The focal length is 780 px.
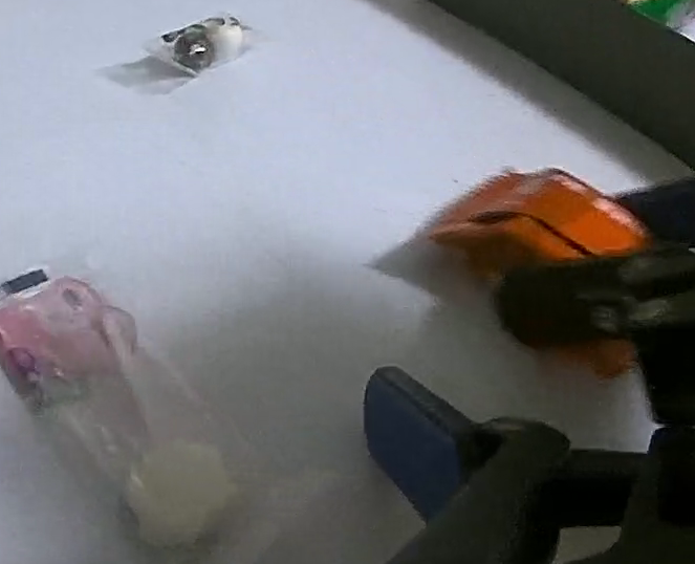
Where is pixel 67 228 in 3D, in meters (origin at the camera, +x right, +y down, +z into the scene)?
(-0.074, -0.014, 0.196)

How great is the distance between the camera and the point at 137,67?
0.256 m

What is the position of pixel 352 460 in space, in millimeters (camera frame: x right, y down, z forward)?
(2, 37, 161)

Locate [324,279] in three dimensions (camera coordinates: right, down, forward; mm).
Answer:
(-6, -1, 197)

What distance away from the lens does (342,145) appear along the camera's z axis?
0.239m

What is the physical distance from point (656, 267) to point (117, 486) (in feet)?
0.362

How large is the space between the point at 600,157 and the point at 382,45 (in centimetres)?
9.5

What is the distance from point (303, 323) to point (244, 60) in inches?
4.91

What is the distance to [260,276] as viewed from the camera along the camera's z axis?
0.637ft

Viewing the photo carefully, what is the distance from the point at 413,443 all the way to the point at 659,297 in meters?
0.050

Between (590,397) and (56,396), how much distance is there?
0.405 ft

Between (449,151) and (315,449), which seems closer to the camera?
(315,449)

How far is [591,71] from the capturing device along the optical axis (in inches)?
10.84

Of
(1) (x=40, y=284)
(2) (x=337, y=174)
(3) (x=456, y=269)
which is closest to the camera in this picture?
(1) (x=40, y=284)

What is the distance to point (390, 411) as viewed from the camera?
0.444ft

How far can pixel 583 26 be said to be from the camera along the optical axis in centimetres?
26.8

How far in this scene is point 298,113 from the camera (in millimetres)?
247

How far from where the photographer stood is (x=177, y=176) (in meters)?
0.217

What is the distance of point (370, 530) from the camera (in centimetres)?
14.9

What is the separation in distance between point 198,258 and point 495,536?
13.3cm

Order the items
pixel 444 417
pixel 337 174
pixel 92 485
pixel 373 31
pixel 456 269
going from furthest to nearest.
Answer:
pixel 373 31 > pixel 337 174 > pixel 456 269 > pixel 92 485 > pixel 444 417

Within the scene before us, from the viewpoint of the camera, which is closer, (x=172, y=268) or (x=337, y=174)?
(x=172, y=268)

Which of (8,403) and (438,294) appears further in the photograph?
(438,294)
